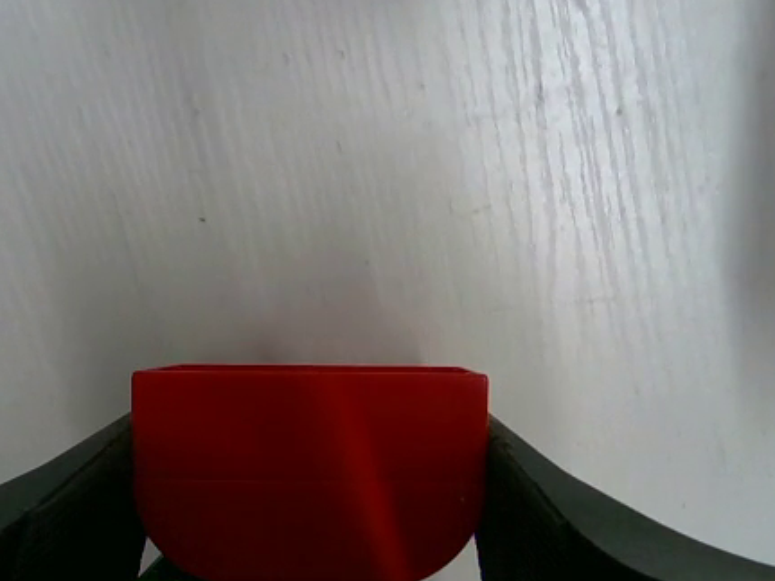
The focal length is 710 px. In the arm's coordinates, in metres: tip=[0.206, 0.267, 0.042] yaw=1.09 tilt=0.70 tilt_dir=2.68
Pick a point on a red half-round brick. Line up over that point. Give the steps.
Red half-round brick: at (308, 466)
Spot straight below the gripper: (312, 427)
Error right in the picture: about 0.001 m
Error up in the picture: about 0.002 m
Picture right, in the arm's axes = (cos(yaw), sin(yaw)) = (cos(1.09), sin(1.09)) = (0.462, 0.887)
Picture up, in the arm's axes = (-sin(yaw), cos(yaw)) = (-0.887, 0.462)
Move = error right * picture right + error up * picture up = 0.001 * (0.462, 0.887) + 0.002 * (-0.887, 0.462) = (-0.001, 0.002) m
New position = tip + move = (0.206, 0.267) + (-0.001, 0.002) = (0.205, 0.269) m
Distance to move = sqrt((-0.001)^2 + 0.002^2) = 0.002 m
Already lined up (within 0.02 m)? 0.002 < 0.02, so yes
